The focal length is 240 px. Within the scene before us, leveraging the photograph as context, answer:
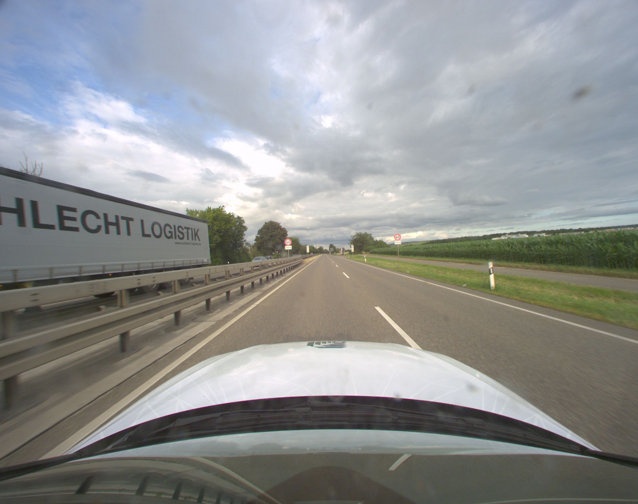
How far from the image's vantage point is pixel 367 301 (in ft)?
23.8

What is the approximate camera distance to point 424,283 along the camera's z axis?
36.7 feet

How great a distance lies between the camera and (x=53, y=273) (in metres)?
6.89

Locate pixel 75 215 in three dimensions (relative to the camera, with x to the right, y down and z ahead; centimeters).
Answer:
(-794, -111, 764)

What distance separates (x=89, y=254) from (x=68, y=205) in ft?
5.27

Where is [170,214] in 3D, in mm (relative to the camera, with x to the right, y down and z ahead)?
(-8123, -1870, 12646)

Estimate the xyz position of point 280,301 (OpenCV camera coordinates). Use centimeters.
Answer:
(-133, 158, 745)

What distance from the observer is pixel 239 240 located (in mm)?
47665

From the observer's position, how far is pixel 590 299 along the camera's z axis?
7339 mm

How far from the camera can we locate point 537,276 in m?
12.9

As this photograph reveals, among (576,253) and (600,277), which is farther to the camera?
(576,253)

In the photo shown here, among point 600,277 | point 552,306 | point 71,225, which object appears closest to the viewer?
point 552,306

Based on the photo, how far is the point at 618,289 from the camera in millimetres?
8422

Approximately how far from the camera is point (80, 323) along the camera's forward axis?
8.77ft

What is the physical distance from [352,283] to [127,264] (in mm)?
9497

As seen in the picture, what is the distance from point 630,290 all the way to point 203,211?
4102 centimetres

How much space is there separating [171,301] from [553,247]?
2079 cm

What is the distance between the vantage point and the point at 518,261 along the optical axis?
59.4 ft

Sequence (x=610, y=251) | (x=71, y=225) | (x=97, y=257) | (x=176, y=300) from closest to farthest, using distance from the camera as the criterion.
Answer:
(x=176, y=300) < (x=71, y=225) < (x=97, y=257) < (x=610, y=251)

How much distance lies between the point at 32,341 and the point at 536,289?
13.2m

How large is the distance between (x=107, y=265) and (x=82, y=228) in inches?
57.6

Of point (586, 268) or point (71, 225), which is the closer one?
point (71, 225)

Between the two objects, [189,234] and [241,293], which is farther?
[189,234]
